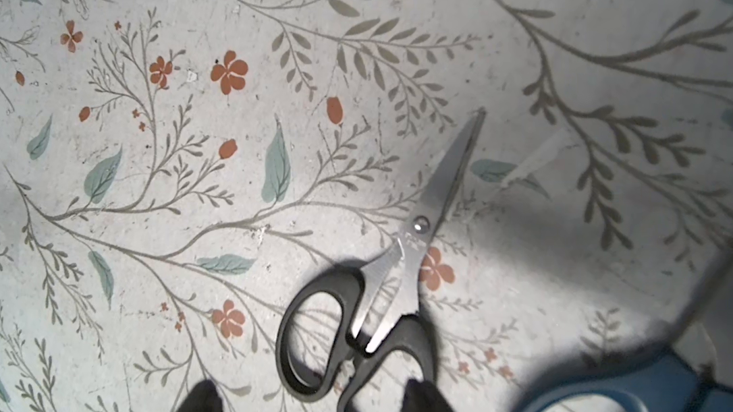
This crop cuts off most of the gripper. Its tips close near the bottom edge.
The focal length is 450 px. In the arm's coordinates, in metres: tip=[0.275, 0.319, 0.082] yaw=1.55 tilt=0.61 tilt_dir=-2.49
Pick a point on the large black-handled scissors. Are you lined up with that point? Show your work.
Large black-handled scissors: pixel (399, 332)
Where the gripper would land if it went straight down: (399, 303)
Error right in the image ≈ 0.000 m
Error up in the image ≈ -0.008 m
Image right, in the arm's axes = (cos(yaw), sin(yaw)) = (cos(1.55), sin(1.55)) = (0.021, 1.000)
Image up, in the arm's axes = (-sin(yaw), cos(yaw)) = (-1.000, 0.021)
Move = error right × image right + error up × image up = 0.000 × (0.021, 1.000) + (-0.008) × (-1.000, 0.021) = (0.008, 0.000) m
New position = tip + move = (0.275, 0.319) + (0.008, 0.000) = (0.283, 0.319) m
Length of the move = √(0.008² + 0.000²) = 0.008 m
Lined up (within 0.02 m)? 0.008 < 0.02, so yes
